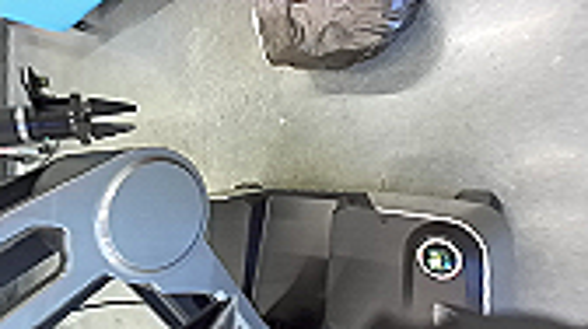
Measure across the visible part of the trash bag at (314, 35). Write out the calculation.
Physical size ≈ 28.5 cm
Endpoints: (260, 35), (393, 35)
Size in the image = 393 - 260 = 133 px
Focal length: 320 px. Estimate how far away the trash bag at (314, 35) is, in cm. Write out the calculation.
Distance = focal length × physical size / size in the image = 320 × 28.5 / 133 = 68.6 cm
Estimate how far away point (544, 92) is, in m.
0.583
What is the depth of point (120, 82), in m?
1.531
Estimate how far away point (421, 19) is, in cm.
70.8
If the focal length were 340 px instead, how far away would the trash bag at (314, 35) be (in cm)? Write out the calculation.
Distance = focal length × physical size / size in the image = 340 × 28.5 / 133 = 72.9 cm
